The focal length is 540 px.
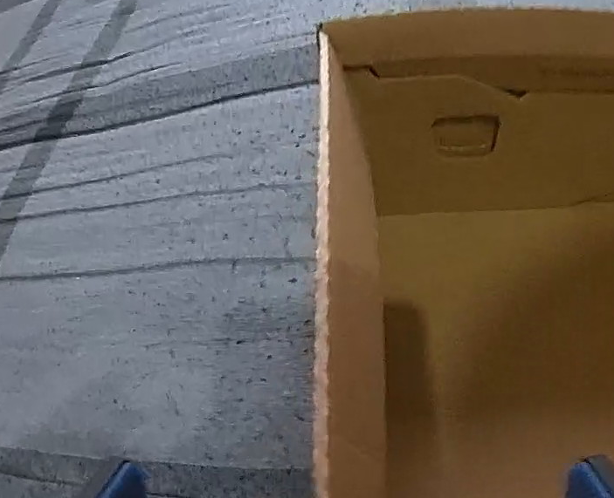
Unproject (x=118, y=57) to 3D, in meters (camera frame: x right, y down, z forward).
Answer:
(-0.168, -0.173, 0.437)

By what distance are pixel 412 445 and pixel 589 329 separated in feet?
0.323

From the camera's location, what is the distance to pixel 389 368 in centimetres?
23.1

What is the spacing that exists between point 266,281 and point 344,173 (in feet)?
0.366

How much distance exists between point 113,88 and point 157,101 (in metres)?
0.057

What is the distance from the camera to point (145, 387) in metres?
0.248

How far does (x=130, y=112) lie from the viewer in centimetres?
38.3

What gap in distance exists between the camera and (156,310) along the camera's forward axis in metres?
0.273

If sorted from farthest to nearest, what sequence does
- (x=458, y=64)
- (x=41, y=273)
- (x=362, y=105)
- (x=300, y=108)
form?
1. (x=300, y=108)
2. (x=41, y=273)
3. (x=362, y=105)
4. (x=458, y=64)

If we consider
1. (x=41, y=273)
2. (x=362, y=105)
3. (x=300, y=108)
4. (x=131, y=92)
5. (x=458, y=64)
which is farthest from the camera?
(x=131, y=92)

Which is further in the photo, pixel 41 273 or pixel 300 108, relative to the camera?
pixel 300 108

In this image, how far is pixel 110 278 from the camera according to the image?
0.292 metres

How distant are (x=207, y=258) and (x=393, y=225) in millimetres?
100

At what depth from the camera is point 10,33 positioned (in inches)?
20.74

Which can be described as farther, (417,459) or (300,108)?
(300,108)

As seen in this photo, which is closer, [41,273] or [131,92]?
[41,273]

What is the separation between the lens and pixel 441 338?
0.234 meters

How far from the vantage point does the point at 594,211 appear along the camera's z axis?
254 mm

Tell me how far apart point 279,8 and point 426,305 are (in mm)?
306

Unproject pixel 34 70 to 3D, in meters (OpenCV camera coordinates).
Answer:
(-0.267, -0.181, 0.460)

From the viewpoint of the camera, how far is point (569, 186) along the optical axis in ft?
0.820

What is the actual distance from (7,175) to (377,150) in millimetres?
296

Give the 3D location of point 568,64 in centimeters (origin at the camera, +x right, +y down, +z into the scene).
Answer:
(10.4, -7.9, 19.3)
